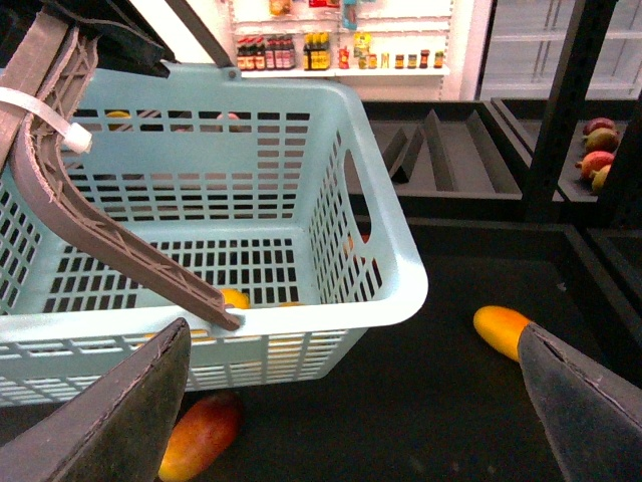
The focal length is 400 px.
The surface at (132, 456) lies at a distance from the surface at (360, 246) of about 271 mm.
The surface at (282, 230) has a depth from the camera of 527 mm.
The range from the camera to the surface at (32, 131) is 152 mm.
